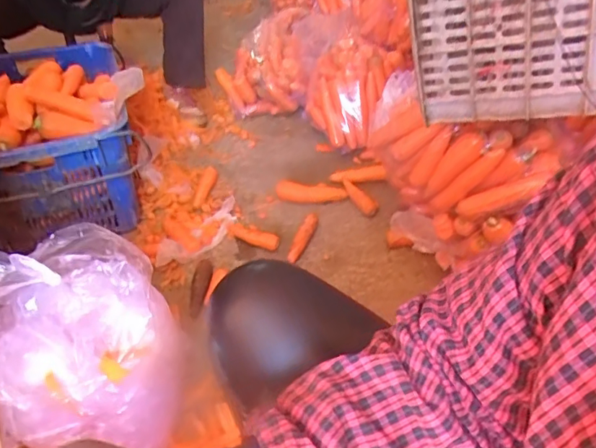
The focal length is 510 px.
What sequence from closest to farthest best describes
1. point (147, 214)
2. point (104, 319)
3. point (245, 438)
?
point (245, 438), point (104, 319), point (147, 214)

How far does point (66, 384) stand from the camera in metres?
0.611

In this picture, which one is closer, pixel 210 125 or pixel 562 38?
pixel 562 38

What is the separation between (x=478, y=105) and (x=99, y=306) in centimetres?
63.4

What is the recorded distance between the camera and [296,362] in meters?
0.492

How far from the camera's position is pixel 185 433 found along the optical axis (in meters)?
0.792

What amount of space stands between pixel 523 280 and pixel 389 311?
796 millimetres

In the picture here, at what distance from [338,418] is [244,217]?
1023 mm

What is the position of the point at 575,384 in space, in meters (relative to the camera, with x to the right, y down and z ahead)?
(0.128, 0.074, 0.234)

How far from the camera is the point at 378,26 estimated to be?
1.540 m

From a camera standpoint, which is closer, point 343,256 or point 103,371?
point 103,371

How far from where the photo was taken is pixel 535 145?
0.860 metres

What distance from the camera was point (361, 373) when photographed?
0.341 metres

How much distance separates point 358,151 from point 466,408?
130.5 cm

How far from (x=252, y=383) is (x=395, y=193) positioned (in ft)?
3.034

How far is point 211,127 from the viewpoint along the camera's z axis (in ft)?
5.877

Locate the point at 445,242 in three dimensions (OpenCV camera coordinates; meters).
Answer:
(0.297, 0.037, 1.018)

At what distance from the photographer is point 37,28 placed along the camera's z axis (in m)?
1.669

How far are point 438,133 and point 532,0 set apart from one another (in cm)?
29.4

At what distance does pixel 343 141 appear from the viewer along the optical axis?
1.567m

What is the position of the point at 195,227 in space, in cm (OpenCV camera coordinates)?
(-25.5, 0.8, 126.1)

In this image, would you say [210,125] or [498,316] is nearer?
[498,316]

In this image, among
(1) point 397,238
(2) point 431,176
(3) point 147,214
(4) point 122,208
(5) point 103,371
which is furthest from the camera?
(3) point 147,214
